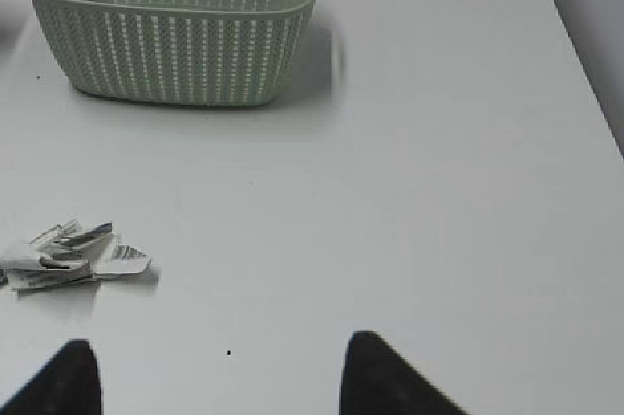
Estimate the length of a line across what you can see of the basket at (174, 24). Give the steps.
True span ~ 18.6 cm
Edge pixels: (43, 32), (302, 32)
Apparent span = 302 - 43 = 259 px
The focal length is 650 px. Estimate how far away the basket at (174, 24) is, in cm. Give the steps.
Depth = focal length * true span / apparent span = 650 * 18.6 / 259 = 46.7 cm
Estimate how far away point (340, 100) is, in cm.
52.0
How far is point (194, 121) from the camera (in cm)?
50.3
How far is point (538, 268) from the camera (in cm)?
41.8
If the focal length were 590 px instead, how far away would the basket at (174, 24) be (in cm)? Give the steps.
Depth = focal length * true span / apparent span = 590 * 18.6 / 259 = 42.4 cm
